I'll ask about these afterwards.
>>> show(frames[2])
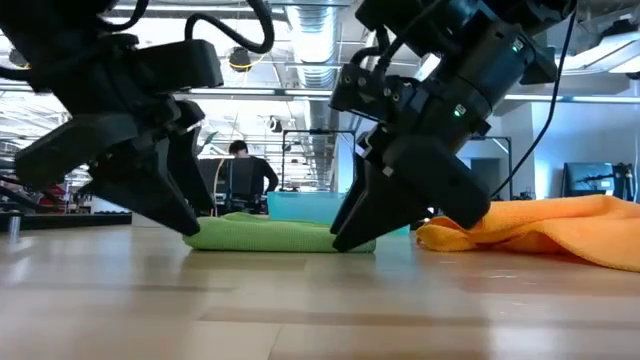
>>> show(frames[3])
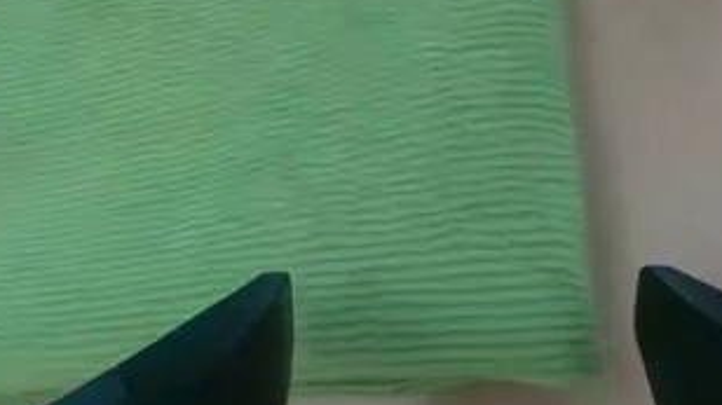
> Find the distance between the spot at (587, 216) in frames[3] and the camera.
The camera is separated from the spot at (587, 216) in frames[3] by 0.132 m.
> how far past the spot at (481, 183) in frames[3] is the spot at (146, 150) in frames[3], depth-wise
Relative to the camera, the spot at (146, 150) in frames[3] is deeper than the spot at (481, 183) in frames[3] by 0.027 m.
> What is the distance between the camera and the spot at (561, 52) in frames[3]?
The range from the camera to the spot at (561, 52) in frames[3] is 0.135 m.
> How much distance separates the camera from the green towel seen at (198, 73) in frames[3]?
Measured from the camera, the green towel seen at (198, 73) in frames[3] is 0.160 m away.
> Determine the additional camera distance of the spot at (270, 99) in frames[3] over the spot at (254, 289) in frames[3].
The offset in depth of the spot at (270, 99) in frames[3] relative to the spot at (254, 289) in frames[3] is 0.054 m.
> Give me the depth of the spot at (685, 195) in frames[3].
The spot at (685, 195) in frames[3] sits 0.126 m from the camera.
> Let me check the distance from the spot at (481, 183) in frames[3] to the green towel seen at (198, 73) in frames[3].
Taking depth into account, the spot at (481, 183) in frames[3] and the green towel seen at (198, 73) in frames[3] are 0.066 m apart.
